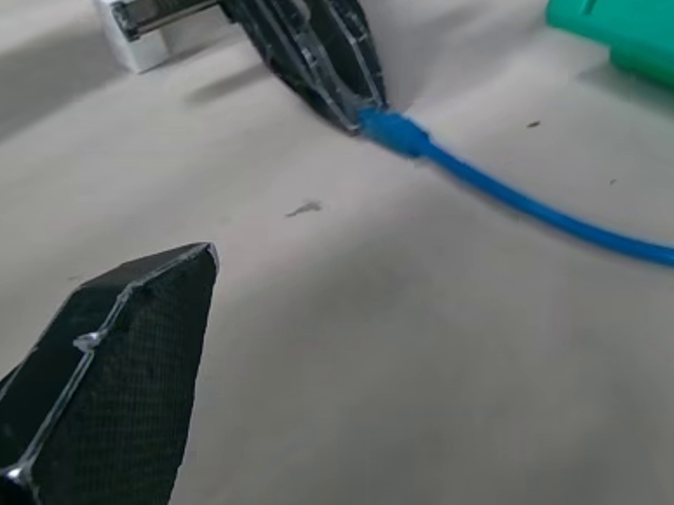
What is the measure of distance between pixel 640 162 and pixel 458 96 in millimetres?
66

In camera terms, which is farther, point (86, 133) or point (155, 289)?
point (86, 133)

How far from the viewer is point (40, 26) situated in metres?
0.338

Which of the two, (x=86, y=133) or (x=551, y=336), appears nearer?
(x=551, y=336)

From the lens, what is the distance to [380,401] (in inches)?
5.82

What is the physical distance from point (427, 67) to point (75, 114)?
135 millimetres

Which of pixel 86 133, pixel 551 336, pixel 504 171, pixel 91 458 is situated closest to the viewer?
pixel 91 458

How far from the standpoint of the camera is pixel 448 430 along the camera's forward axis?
140 mm

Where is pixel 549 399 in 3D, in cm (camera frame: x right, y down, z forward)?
(4.3, 3.0, 13.9)

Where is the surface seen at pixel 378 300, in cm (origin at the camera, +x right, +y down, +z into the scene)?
(1.1, 1.2, 17.1)

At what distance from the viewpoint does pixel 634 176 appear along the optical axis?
0.183 meters

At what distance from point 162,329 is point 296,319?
0.283ft

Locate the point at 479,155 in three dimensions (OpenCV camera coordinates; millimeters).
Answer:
(43, -29, 204)

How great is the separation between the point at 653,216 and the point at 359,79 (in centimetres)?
10.7

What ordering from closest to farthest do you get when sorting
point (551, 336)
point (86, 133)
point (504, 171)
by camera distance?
point (551, 336) → point (504, 171) → point (86, 133)

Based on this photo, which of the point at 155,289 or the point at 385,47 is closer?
the point at 155,289

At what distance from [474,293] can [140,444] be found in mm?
104

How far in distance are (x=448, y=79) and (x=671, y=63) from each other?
0.074m

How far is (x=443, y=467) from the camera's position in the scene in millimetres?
134

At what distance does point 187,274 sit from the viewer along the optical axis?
9.2 cm

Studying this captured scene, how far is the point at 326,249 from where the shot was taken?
0.614 feet

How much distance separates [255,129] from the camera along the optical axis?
0.770 feet

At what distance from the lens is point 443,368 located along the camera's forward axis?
152mm
